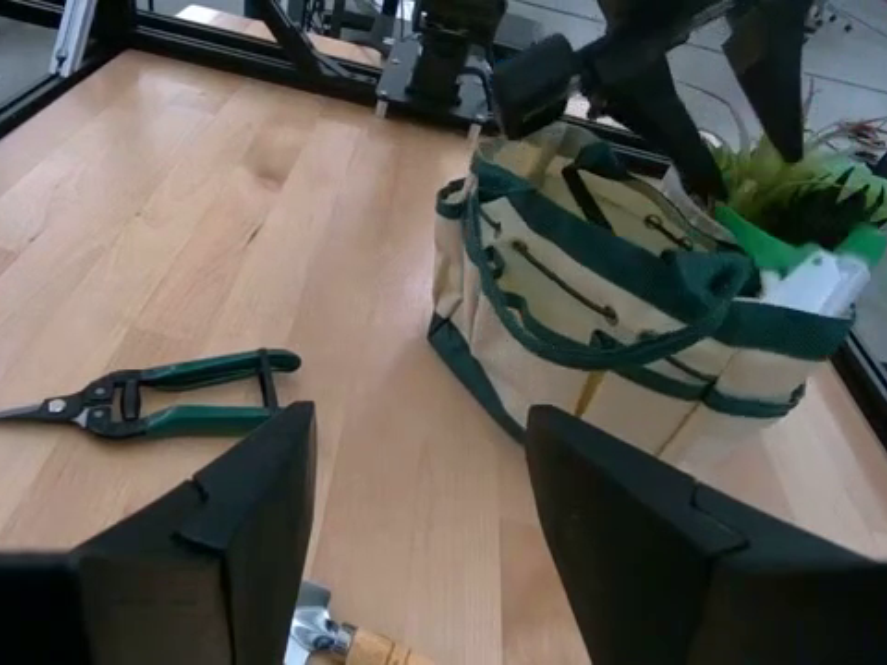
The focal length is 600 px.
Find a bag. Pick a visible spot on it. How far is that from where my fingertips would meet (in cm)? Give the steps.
Where the fingertips would meet: pixel (430, 435), depth ≈ 10.9 cm
Bag: pixel (603, 320), depth ≈ 27.8 cm
Ahead = object depth - fingertip depth = 27.8 - 10.9 = 16.9 cm
Right of the fingertips ≈ 9.6 cm
Down from the fingertips ≈ -2.4 cm
Total distance = √(ahead² + right² + down²) = √(16.9² + 9.6² + (-2.4)²) = 19.6 cm
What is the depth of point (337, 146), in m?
0.585
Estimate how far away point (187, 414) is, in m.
0.313
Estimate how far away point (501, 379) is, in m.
0.346
